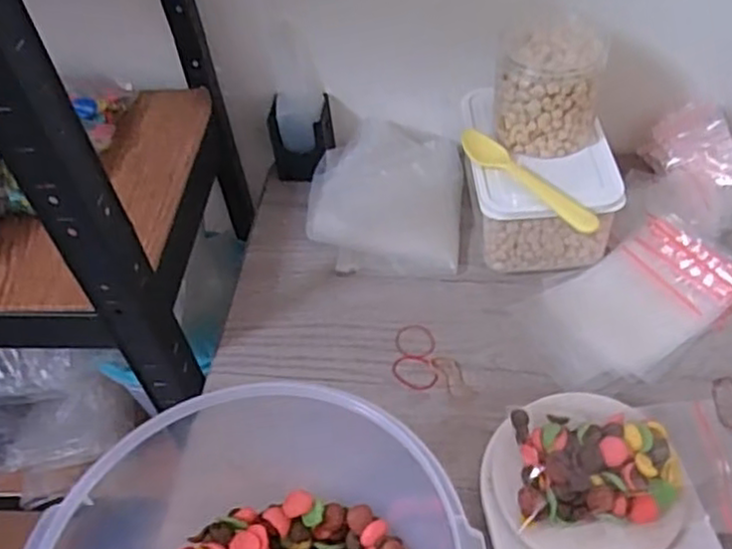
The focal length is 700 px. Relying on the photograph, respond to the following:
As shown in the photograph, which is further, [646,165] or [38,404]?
[38,404]

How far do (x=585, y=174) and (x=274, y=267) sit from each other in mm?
312

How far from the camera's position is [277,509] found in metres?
0.464

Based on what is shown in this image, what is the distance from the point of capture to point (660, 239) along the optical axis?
0.662 m

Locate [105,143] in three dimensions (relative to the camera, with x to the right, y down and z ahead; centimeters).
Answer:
(-25.5, -12.8, 70.0)

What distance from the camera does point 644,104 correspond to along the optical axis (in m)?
0.741

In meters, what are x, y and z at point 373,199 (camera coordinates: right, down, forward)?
(0.008, -0.077, 0.721)

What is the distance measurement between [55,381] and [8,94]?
0.490 metres

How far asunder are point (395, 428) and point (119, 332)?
30.9cm

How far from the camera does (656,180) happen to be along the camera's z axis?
0.721 metres

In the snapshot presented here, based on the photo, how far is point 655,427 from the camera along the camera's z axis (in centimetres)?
49.1

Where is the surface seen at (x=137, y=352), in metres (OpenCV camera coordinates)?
(-0.194, 0.067, 0.608)

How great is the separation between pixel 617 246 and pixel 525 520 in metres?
0.315

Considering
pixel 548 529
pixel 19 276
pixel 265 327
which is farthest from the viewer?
pixel 265 327

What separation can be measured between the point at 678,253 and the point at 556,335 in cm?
14.8

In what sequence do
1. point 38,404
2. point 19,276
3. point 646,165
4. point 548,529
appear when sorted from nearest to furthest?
point 548,529
point 19,276
point 646,165
point 38,404

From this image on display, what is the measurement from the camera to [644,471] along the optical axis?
464 millimetres

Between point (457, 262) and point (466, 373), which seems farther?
point (457, 262)

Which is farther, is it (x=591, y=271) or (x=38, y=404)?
(x=38, y=404)

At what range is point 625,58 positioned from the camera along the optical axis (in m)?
0.738

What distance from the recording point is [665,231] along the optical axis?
0.664m

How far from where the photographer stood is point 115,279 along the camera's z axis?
546 mm

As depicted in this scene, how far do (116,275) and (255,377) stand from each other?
0.155 m
